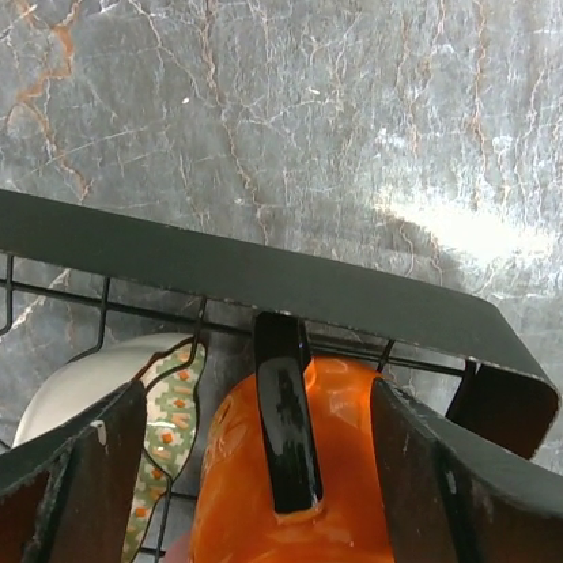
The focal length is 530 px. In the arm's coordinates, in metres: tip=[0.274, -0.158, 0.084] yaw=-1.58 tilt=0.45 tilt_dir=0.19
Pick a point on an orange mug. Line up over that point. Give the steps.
Orange mug: at (290, 551)
Spot straight below the gripper: (257, 392)
Gap right in the image ≈ 0.011 m
Gap up in the image ≈ -0.025 m
Image right, in the arm's axes = (cos(yaw), sin(yaw)) = (cos(-1.58), sin(-1.58)) = (-0.009, -1.000)
Image up, in the arm's axes = (-sin(yaw), cos(yaw)) = (1.000, -0.009)
Move = gap right × image right + gap up × image up = 0.011 × (-0.009, -1.000) + (-0.025) × (1.000, -0.009) = (-0.025, -0.011) m
Goal = tip + move = (0.274, -0.158) + (-0.025, -0.011) = (0.249, -0.169) m
Distance to move = √((-0.025)² + (-0.011)²) = 0.027 m
Already lined up (within 0.02 m)? 0.027 ≥ 0.02, so no
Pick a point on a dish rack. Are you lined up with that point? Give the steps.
Dish rack: at (6, 234)
Spot straight below the gripper: (257, 392)
Gap right in the image ≈ -0.069 m
Gap up in the image ≈ 0.042 m
Image right, in the arm's axes = (cos(yaw), sin(yaw)) = (cos(-1.58), sin(-1.58)) = (-0.009, -1.000)
Image up, in the arm's axes = (-sin(yaw), cos(yaw)) = (1.000, -0.009)
Move = gap right × image right + gap up × image up = -0.069 × (-0.009, -1.000) + 0.042 × (1.000, -0.009) = (0.043, 0.069) m
Goal = tip + move = (0.274, -0.158) + (0.043, 0.069) = (0.317, -0.089) m
Distance to move = √(0.043² + 0.069²) = 0.081 m
Lined up (within 0.02 m)? 0.081 ≥ 0.02, so no
